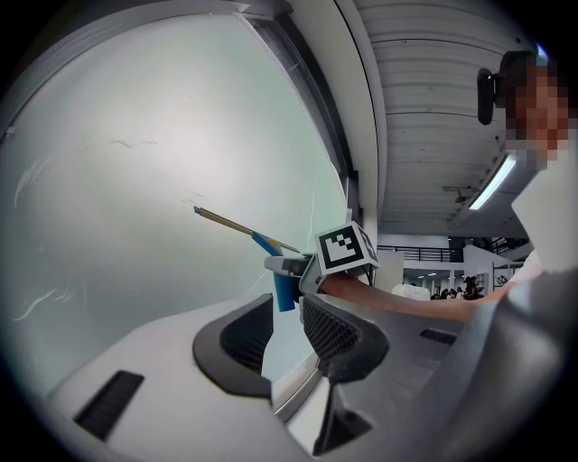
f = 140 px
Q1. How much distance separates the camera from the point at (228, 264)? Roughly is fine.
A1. The camera depth at the point at (228, 264) is 25 cm.

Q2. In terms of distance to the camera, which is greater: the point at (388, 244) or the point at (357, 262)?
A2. Measured from the camera, the farther of the point at (388, 244) and the point at (357, 262) is the point at (388, 244).

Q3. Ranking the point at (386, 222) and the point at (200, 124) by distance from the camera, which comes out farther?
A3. Of the pair the point at (386, 222) and the point at (200, 124), the one farther out is the point at (386, 222).

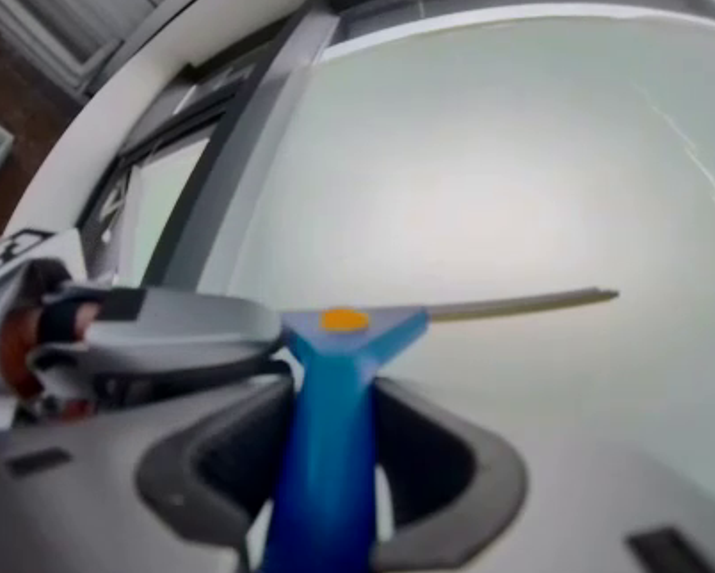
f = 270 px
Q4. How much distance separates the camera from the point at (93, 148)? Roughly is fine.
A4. The camera depth at the point at (93, 148) is 75 cm.

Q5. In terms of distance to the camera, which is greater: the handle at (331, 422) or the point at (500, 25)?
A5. Measured from the camera, the farther of the handle at (331, 422) and the point at (500, 25) is the point at (500, 25).

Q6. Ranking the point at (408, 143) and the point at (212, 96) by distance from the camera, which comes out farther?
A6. Of the pair the point at (408, 143) and the point at (212, 96), the one farther out is the point at (212, 96).

